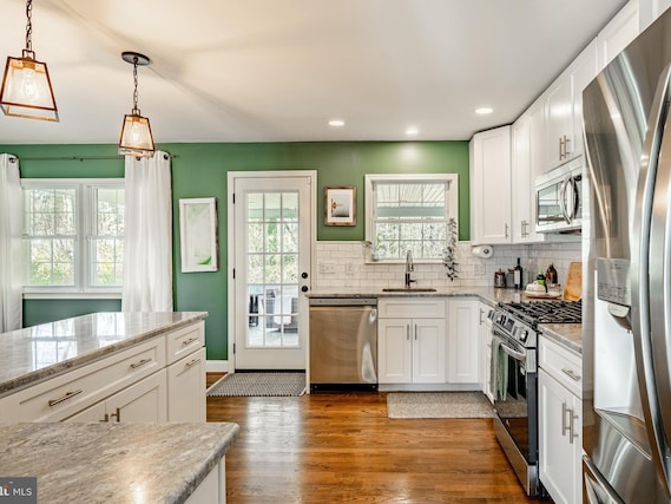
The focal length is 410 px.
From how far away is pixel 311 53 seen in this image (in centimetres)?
245

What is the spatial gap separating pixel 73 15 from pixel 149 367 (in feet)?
5.87

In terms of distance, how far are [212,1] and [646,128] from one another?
186 centimetres

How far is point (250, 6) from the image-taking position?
6.46 ft

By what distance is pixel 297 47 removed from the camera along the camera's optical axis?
2.37 meters

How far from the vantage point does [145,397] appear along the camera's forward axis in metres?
1.98

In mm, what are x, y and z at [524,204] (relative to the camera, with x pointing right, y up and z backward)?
(1571, 393, -3449)

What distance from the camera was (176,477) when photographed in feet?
2.23

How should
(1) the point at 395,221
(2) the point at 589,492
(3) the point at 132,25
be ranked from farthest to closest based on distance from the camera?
(1) the point at 395,221 > (3) the point at 132,25 > (2) the point at 589,492

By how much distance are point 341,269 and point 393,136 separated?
1480mm

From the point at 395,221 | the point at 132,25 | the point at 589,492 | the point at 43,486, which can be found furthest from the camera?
the point at 395,221

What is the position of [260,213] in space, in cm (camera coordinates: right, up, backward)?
(-82, 42, -448)

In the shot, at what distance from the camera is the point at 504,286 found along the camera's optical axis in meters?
4.15

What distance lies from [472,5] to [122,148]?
1.94 m

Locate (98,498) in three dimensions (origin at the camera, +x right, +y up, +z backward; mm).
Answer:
(-350, -363, -606)

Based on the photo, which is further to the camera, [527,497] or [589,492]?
[527,497]

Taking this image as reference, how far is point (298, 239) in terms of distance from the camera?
14.6ft

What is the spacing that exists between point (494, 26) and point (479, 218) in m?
2.16

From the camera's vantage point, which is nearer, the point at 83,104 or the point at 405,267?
the point at 83,104

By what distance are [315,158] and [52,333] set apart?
308 centimetres

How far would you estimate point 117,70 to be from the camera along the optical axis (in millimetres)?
2665

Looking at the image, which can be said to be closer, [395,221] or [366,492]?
[366,492]

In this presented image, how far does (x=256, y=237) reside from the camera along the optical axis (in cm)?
448
